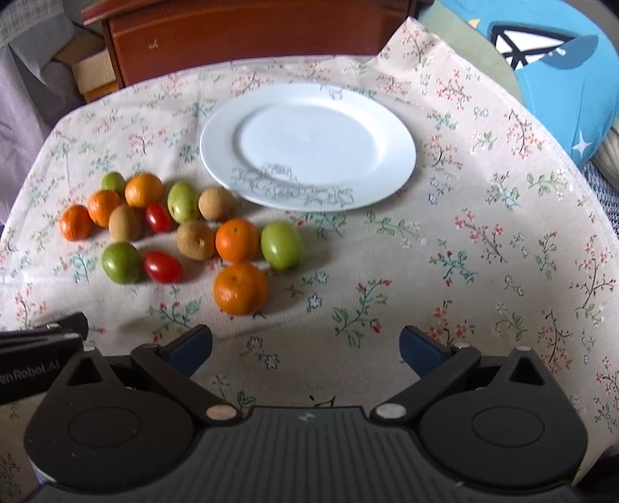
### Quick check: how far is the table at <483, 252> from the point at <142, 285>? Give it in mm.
267 millimetres.

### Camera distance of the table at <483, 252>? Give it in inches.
8.2 inches.

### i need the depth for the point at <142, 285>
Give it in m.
0.180 metres.

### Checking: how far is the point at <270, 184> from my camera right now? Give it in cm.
21.8 centimetres.

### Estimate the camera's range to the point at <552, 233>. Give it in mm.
207 millimetres.

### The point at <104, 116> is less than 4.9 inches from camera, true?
No.

